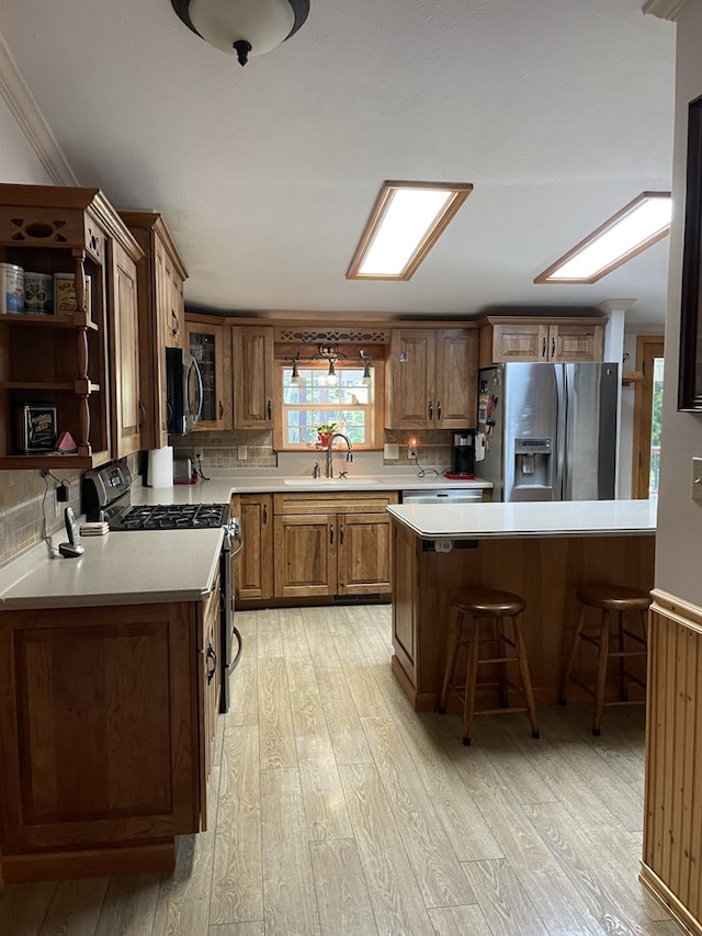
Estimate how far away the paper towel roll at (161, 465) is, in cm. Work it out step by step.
Opposite edges: (163, 446), (163, 489)
True size ≈ 29.0 cm
Apparent size = 489 - 446 = 43 px
Focal length ≈ 640 px
Depth = focal length × true size / apparent size = 640 × 29.0 / 43 = 431.6 cm
